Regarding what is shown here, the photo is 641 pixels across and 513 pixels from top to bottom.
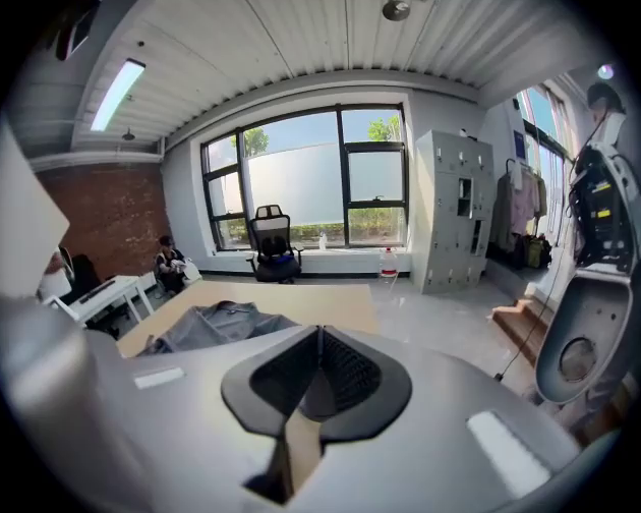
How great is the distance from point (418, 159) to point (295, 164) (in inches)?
65.90

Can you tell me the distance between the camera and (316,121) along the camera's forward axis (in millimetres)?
1784

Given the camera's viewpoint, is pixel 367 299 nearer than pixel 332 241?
Yes

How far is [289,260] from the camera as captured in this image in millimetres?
1909

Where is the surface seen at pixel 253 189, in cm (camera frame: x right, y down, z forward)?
(-111.5, -110.8, 231.7)

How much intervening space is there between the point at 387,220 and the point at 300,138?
5.834ft

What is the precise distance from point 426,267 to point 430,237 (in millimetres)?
337

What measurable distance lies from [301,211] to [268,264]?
994mm

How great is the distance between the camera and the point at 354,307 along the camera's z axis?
1.735ft

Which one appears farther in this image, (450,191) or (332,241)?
(332,241)

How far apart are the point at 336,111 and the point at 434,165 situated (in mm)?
1544

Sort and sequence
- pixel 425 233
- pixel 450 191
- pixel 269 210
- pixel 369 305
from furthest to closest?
pixel 269 210, pixel 425 233, pixel 450 191, pixel 369 305

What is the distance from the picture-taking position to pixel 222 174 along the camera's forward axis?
225.6 cm

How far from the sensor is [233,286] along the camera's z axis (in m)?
0.74

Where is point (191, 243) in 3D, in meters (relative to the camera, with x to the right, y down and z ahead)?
(-2.583, -0.242, 2.552)

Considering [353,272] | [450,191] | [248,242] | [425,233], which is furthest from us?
[248,242]

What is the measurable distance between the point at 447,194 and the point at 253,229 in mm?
2217

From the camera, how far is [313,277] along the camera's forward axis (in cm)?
236.0

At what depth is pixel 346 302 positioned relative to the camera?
56.2 cm

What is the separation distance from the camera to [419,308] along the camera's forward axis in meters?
1.46

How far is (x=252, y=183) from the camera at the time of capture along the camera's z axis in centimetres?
228.2

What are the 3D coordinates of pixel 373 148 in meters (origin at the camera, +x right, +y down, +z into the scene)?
(0.729, -1.484, 1.764)

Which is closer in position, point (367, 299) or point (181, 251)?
point (367, 299)
